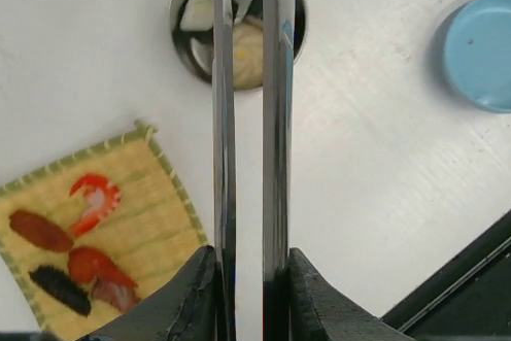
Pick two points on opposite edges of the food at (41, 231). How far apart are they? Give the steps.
True size ~ 6.6 cm
Endpoints: (13, 213), (69, 250)
Size in pixels = sqrt((69 - 13)**2 + (250 - 213)**2) = 67 px
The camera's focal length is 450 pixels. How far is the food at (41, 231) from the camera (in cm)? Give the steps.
Depth = focal length * true size / size in pixels = 450 * 6.6 / 67 = 44.3 cm
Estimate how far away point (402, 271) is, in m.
0.475
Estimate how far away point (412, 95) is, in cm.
43.4
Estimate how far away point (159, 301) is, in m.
0.095
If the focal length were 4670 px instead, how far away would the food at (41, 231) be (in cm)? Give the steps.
Depth = focal length * true size / size in pixels = 4670 * 6.6 / 67 = 460.0 cm
